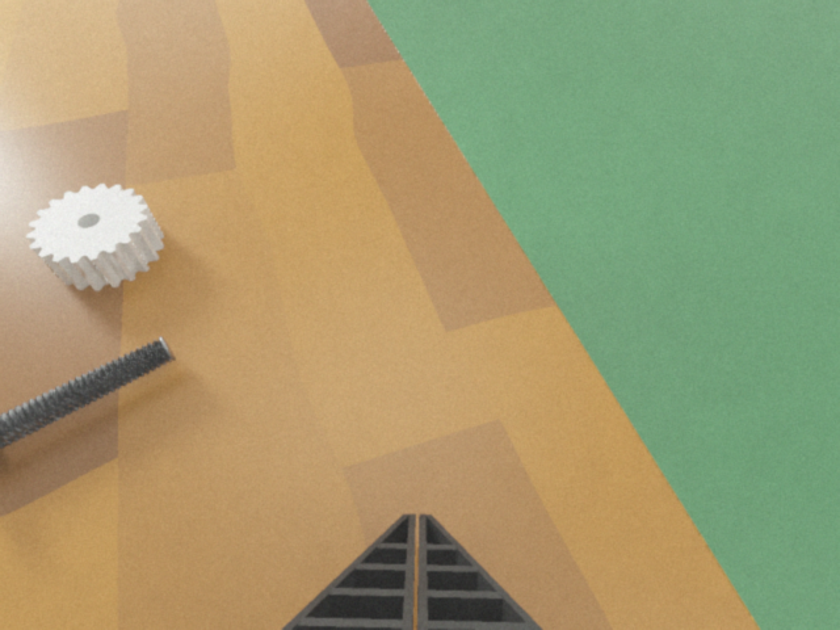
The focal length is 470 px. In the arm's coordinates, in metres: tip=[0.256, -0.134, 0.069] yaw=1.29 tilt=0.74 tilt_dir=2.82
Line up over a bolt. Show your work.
Bolt: at (82, 391)
Going straight down, the gripper lands at: (415, 539)
Error right in the picture ≈ -0.105 m
Error up in the picture ≈ 0.037 m
Picture right, in the arm's axes = (cos(yaw), sin(yaw)) = (cos(1.29), sin(1.29)) = (0.277, 0.961)
Picture up, in the arm's axes = (-sin(yaw), cos(yaw)) = (-0.961, 0.277)
Move = error right × picture right + error up × picture up = -0.105 × (0.277, 0.961) + 0.037 × (-0.961, 0.277) = (-0.065, -0.091) m
Goal = tip + move = (0.256, -0.134) + (-0.065, -0.091) = (0.191, -0.225) m
Length of the move = √((-0.065)² + (-0.091)²) = 0.112 m
Lined up already (within 0.02 m)? 0.112 ≥ 0.02, so no
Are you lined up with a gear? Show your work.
Gear: at (101, 244)
Going straight down, the gripper lands at: (415, 539)
Error right in the picture ≈ -0.119 m
Error up in the picture ≈ 0.094 m
Picture right, in the arm's axes = (cos(yaw), sin(yaw)) = (cos(1.29), sin(1.29)) = (0.277, 0.961)
Picture up, in the arm's axes = (-sin(yaw), cos(yaw)) = (-0.961, 0.277)
Move = error right × picture right + error up × picture up = -0.119 × (0.277, 0.961) + 0.094 × (-0.961, 0.277) = (-0.123, -0.088) m
Goal = tip + move = (0.256, -0.134) + (-0.123, -0.088) = (0.133, -0.222) m
Length of the move = √((-0.123)² + (-0.088)²) = 0.151 m
Lined up (within 0.02 m)? 0.151 ≥ 0.02, so no
